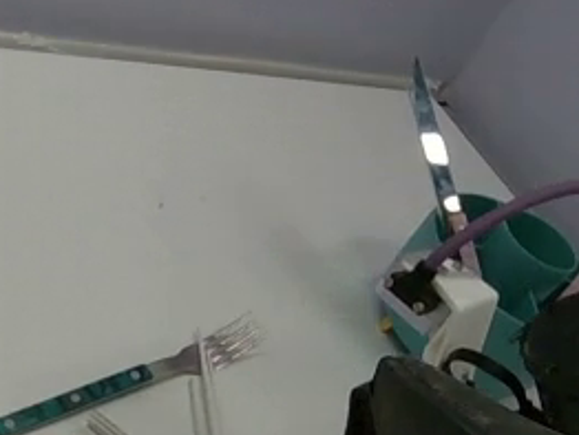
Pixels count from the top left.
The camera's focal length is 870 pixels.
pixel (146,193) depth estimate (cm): 68.2
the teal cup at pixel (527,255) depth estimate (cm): 68.1
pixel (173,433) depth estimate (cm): 52.3
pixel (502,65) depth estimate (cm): 107.5
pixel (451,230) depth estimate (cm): 65.5
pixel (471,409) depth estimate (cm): 11.6
